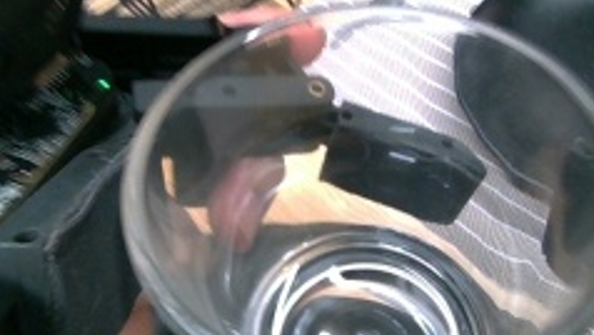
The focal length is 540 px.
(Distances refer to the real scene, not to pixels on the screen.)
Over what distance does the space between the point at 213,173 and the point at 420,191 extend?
0.049m

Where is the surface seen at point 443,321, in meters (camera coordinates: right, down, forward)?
(0.035, 0.036, 0.129)

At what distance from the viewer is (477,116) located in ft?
0.337

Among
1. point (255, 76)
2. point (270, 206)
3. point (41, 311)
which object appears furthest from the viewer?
point (270, 206)

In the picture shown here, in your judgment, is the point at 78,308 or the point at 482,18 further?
the point at 482,18

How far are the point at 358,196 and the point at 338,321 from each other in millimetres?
31

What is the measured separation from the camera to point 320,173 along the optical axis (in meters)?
0.127

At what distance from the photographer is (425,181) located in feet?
0.399

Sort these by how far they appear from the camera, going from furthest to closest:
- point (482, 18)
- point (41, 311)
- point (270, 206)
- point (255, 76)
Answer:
point (482, 18) > point (270, 206) > point (255, 76) > point (41, 311)

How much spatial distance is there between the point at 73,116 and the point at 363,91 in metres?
0.073

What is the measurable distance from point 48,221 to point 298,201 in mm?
69

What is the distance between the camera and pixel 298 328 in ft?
0.435

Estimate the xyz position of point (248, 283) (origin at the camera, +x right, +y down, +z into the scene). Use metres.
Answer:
(-0.012, 0.028, 0.131)

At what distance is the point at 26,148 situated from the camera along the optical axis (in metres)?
0.127

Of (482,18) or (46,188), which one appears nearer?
(46,188)

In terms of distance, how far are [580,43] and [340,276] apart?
247mm

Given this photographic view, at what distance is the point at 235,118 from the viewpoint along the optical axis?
0.107 meters

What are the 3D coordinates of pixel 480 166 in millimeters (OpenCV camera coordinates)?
(38, 0, 111)

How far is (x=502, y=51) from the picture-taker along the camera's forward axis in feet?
0.307

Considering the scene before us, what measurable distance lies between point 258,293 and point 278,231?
0.016 m

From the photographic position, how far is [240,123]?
0.109 meters

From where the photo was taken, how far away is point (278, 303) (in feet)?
0.446

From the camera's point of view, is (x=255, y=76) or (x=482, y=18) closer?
(x=255, y=76)
